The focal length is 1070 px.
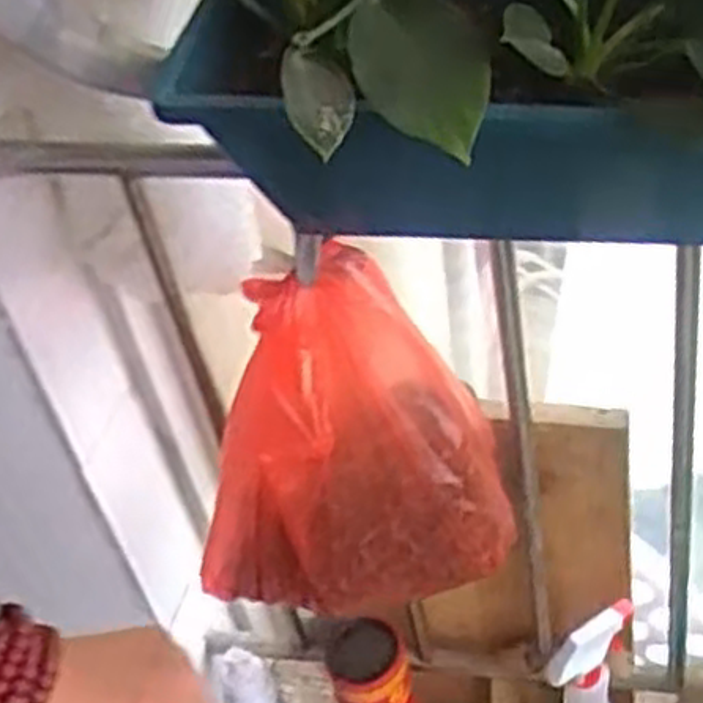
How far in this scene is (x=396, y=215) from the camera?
62.3cm

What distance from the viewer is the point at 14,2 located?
2.195 feet

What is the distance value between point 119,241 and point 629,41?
0.455 m

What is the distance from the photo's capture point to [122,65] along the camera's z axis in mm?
702

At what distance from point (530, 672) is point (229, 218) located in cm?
58.6

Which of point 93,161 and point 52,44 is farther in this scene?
point 93,161

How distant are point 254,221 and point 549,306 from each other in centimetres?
139.7

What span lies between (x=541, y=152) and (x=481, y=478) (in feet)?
1.190

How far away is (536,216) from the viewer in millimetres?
588

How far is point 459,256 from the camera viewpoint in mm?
1005

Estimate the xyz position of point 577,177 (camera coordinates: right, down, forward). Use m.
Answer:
(0.118, -0.091, 0.542)

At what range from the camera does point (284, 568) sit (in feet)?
2.913

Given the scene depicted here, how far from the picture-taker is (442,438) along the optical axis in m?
0.832

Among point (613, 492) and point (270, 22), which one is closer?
point (270, 22)

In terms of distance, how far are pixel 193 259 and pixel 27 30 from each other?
0.867 ft

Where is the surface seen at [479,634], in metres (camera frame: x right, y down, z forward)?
(0.141, 0.305, 1.162)

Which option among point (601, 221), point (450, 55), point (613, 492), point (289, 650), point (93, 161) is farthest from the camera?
point (289, 650)

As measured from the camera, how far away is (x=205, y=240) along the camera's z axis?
896 mm

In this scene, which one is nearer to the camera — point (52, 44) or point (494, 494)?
point (52, 44)

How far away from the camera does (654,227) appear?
1.909 feet

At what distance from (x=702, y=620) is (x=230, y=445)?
580 millimetres

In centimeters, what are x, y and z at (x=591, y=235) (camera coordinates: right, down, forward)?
(14.0, -6.7, 60.5)

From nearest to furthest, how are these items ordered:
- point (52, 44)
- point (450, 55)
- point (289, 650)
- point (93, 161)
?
point (450, 55)
point (52, 44)
point (93, 161)
point (289, 650)
